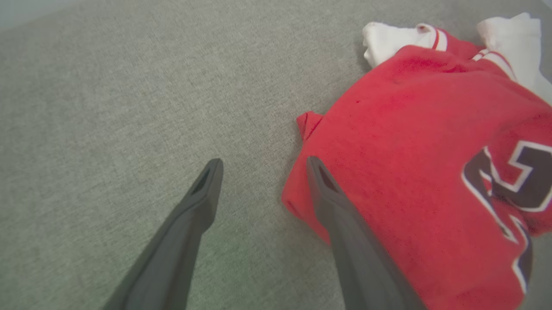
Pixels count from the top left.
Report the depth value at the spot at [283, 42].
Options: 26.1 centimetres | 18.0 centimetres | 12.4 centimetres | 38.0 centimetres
18.0 centimetres
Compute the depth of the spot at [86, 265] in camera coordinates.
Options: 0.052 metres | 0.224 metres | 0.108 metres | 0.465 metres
0.108 metres
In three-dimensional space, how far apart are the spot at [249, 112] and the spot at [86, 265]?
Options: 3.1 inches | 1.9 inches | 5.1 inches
5.1 inches
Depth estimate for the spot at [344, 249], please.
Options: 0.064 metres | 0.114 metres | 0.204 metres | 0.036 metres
0.064 metres
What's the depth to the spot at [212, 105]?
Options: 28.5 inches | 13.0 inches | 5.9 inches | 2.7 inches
5.9 inches
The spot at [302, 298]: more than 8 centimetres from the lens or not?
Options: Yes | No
Yes
